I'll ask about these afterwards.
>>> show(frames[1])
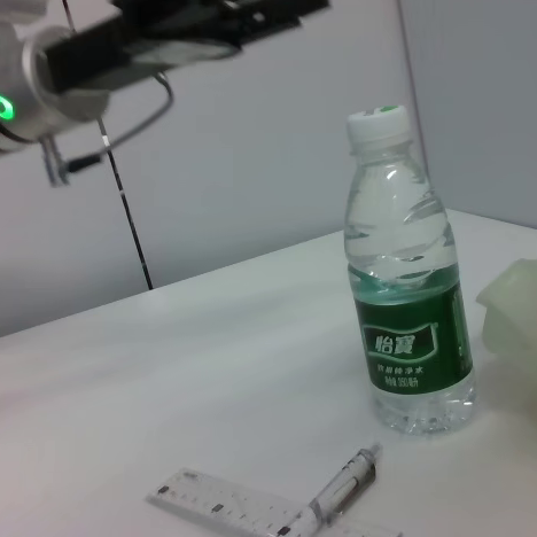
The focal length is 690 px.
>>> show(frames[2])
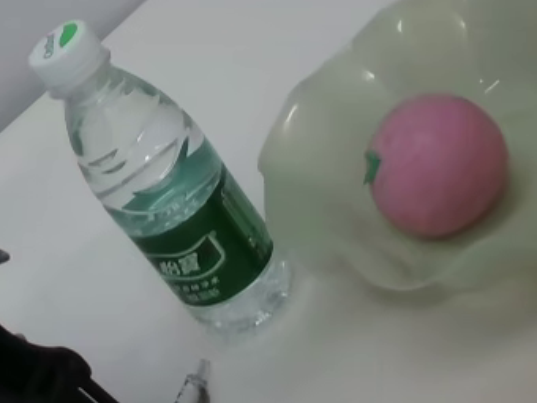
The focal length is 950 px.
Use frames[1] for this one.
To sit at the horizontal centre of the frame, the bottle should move left.
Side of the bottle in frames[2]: left.
